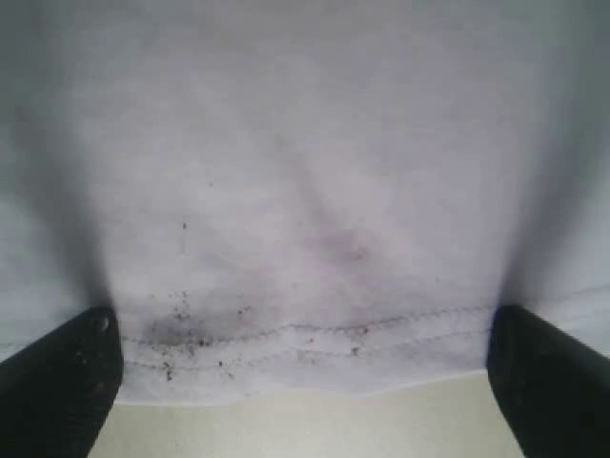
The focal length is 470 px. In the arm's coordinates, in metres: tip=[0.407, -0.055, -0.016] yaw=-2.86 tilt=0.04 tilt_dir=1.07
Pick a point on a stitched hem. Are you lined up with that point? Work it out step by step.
Stitched hem: at (305, 348)
Spot straight below the gripper: (309, 336)
Gap right in the image ≈ -0.001 m
Gap up in the image ≈ -0.004 m
Image right, in the arm's axes = (cos(yaw), sin(yaw)) = (cos(-2.86), sin(-2.86)) = (-0.961, -0.278)
Image up, in the arm's axes = (-sin(yaw), cos(yaw)) = (0.278, -0.961)
Move = gap right · image right + gap up · image up = -0.001 · (-0.961, -0.278) + (-0.004) · (0.278, -0.961) = (0.000, 0.004) m
Goal = tip + move = (0.407, -0.055) + (0.000, 0.004) = (0.407, -0.051) m
Length of the move = √(0.000² + 0.004²) = 0.004 m
Lined up (within 0.02 m)? 0.004 < 0.02, so yes
